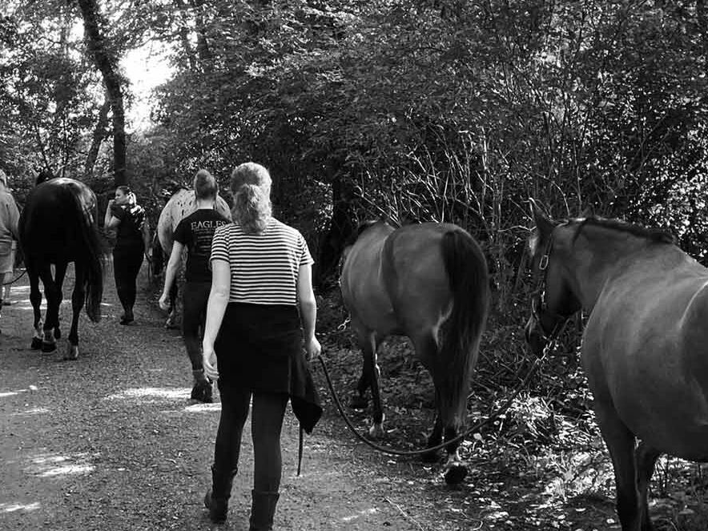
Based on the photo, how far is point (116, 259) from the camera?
11785mm

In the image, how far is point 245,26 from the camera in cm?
1331

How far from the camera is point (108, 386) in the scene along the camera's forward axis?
842 centimetres

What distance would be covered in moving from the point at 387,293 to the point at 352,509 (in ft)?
6.85

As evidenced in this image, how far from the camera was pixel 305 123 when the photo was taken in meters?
13.0

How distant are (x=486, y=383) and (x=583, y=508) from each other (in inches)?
98.3

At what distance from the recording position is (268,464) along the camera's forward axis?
446cm

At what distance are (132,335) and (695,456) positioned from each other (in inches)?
350

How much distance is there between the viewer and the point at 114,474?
577cm

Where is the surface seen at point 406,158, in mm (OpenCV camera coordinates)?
(643, -1307, 10553)

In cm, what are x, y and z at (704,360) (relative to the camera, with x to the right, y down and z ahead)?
(132, 36, 325)

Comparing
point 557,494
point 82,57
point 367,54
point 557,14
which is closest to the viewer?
point 557,494

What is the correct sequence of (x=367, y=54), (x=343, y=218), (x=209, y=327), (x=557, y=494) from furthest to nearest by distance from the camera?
(x=343, y=218) → (x=367, y=54) → (x=557, y=494) → (x=209, y=327)

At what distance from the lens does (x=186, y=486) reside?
18.2ft

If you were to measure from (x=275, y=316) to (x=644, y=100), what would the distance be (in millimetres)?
4407

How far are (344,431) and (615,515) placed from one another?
2.75 meters

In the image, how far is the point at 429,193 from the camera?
36.0 feet

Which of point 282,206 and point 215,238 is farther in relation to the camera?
point 282,206

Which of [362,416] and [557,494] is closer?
[557,494]

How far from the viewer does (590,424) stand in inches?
259

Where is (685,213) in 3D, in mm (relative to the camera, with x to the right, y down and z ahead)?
(3063, -480, 7960)

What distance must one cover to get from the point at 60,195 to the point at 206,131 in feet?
13.7

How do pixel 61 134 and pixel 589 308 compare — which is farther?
pixel 61 134
